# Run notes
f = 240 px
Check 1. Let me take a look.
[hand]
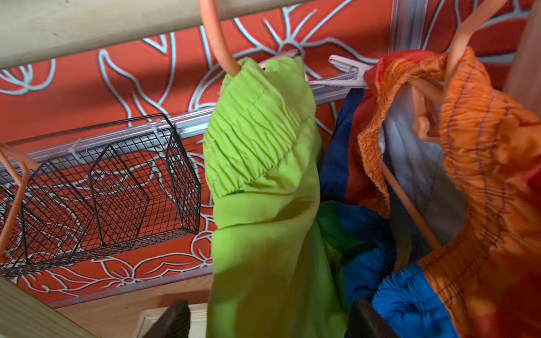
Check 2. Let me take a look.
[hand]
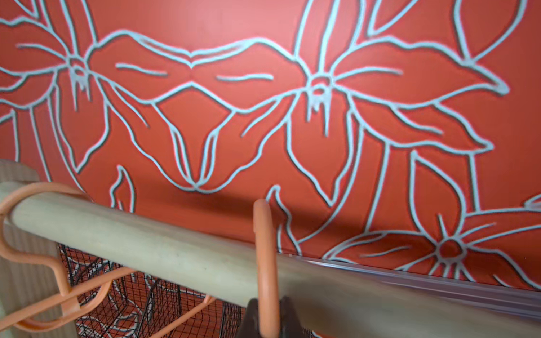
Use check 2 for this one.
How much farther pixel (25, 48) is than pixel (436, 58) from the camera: 8 cm.
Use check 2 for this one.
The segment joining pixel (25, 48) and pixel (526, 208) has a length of 76 cm.
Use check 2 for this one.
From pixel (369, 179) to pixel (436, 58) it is 16 cm.
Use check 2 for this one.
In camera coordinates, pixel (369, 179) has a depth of 35 cm.
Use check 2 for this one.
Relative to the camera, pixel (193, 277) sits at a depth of 13 cm.
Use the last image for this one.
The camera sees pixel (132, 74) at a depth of 35 cm.
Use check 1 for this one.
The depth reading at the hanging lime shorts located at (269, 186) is 13 cm.
